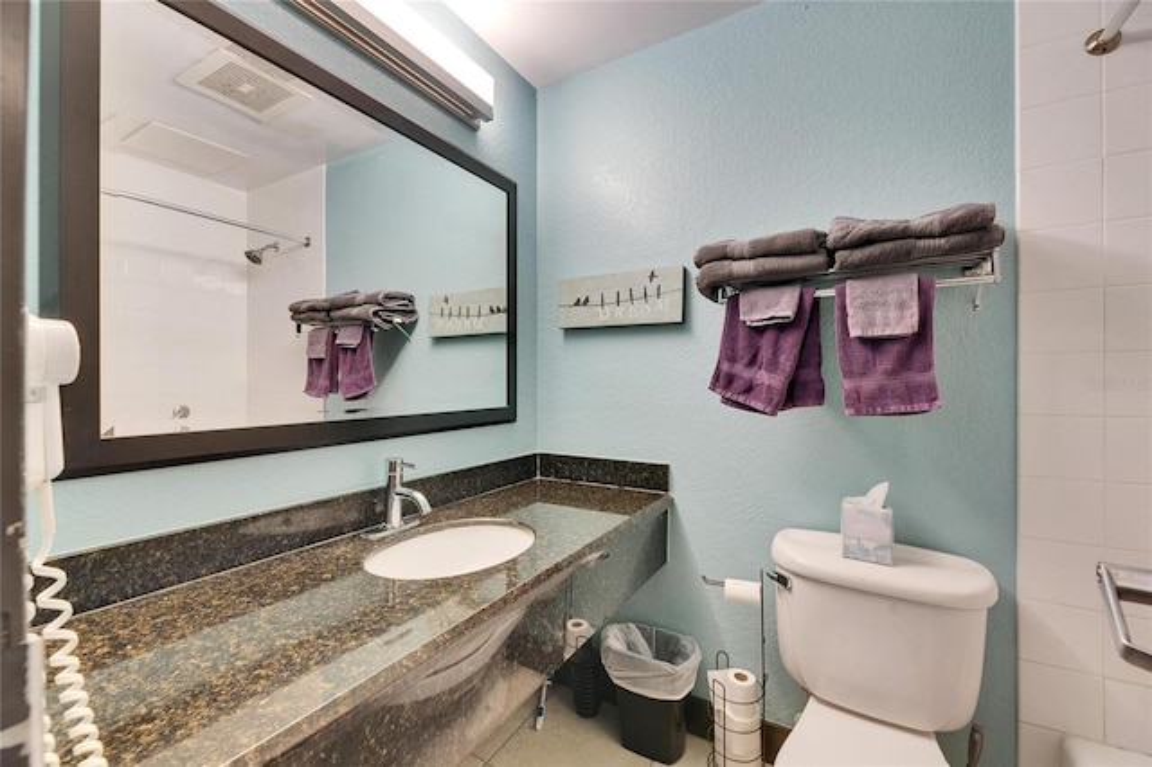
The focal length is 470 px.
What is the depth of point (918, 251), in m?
1.008
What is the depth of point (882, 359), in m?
1.062
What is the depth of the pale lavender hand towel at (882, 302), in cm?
106.5
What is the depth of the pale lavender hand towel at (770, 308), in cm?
119.5
